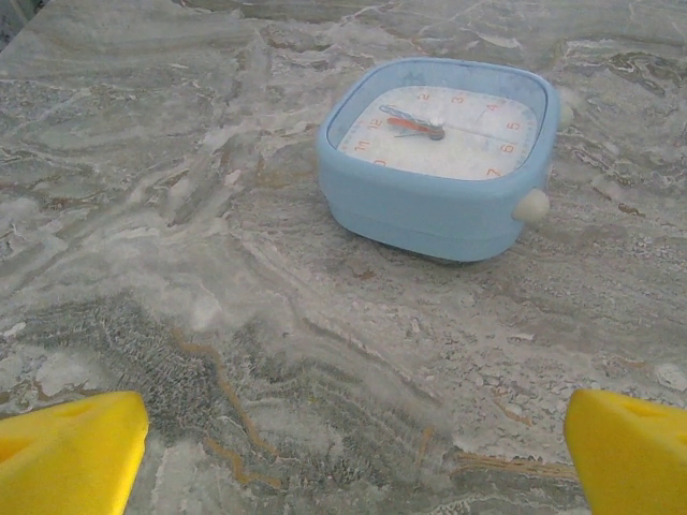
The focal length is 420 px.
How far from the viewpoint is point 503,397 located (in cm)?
14.9

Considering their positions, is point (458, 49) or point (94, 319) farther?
point (458, 49)

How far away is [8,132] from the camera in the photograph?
0.23 metres

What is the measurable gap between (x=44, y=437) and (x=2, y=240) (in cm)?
16.1

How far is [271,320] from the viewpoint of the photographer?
16.6cm

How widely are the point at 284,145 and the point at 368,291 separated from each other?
0.326ft

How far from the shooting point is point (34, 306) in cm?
16.9

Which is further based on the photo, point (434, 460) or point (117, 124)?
point (117, 124)

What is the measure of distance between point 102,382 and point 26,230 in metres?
0.09

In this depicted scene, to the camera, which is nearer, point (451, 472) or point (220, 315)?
point (451, 472)

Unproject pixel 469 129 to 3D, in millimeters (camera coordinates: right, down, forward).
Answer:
(50, -54, 175)

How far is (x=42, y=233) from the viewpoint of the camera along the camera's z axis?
0.624 ft

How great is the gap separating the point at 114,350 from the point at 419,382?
115 mm

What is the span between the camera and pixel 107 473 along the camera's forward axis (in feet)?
0.27

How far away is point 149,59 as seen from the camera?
274 mm

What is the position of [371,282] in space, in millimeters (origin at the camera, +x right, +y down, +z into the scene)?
(10, 10, 176)

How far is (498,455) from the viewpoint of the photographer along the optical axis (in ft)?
0.45
